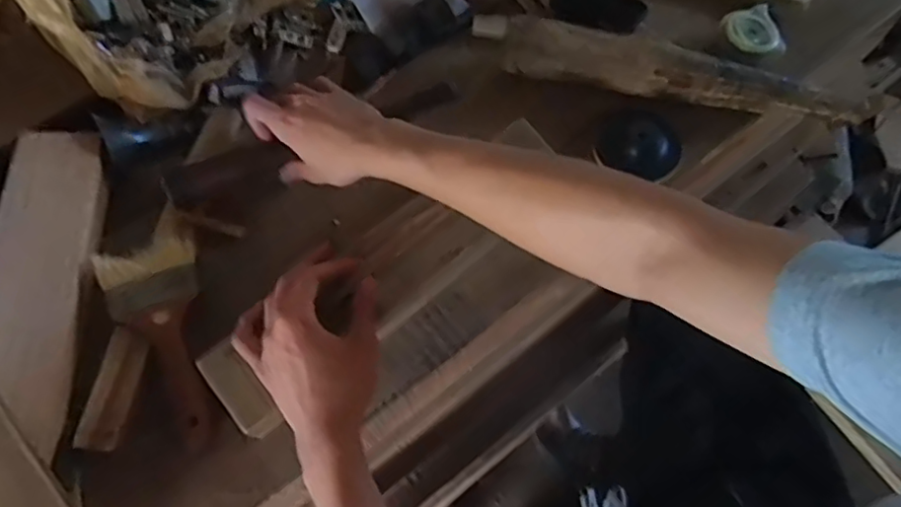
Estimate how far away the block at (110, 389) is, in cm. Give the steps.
Endpoints: (136, 334), (92, 452)
Actual span ≈ 10.3 cm
Span in the image = √((136 − 92)² + (452 − 334)²) = 126 px
Focal length ≈ 600 px
Depth = focal length × actual span / span in the image = 600 × 10.3 / 126 = 49.0 cm
